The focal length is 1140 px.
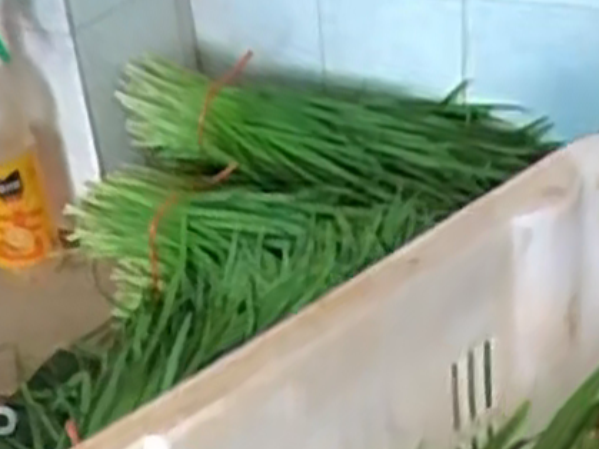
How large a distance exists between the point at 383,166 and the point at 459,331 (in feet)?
2.745

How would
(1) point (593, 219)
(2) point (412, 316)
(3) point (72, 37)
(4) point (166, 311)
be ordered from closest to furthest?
(2) point (412, 316)
(1) point (593, 219)
(4) point (166, 311)
(3) point (72, 37)

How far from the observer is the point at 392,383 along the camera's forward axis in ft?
1.557

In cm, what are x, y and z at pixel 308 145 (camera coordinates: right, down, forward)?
(1.0, -9.1, 131.8)

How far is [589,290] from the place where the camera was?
0.540 m

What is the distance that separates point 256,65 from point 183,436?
3.409ft

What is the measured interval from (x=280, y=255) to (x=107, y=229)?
0.242 metres

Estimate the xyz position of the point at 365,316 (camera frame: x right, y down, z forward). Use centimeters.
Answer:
(2.6, 3.6, 44.5)

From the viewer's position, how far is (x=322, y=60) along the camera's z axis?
54.74 inches

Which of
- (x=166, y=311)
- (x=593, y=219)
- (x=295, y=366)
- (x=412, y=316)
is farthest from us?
(x=166, y=311)

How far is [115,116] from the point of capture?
4.575 ft

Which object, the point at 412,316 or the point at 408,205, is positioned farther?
the point at 408,205

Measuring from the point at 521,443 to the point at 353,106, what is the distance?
85.9 centimetres

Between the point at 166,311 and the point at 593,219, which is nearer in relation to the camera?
the point at 593,219

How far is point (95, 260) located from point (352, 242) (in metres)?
0.362

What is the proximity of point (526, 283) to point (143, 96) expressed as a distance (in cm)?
94.0

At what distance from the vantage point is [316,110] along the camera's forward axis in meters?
1.316

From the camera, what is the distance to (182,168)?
1430mm

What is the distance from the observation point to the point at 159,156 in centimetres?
143.1

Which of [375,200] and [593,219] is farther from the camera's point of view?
[375,200]

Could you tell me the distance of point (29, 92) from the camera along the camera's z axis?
4.550ft

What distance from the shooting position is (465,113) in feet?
4.764

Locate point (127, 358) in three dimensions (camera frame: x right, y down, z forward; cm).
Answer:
(-17.4, 13.6, 114.6)
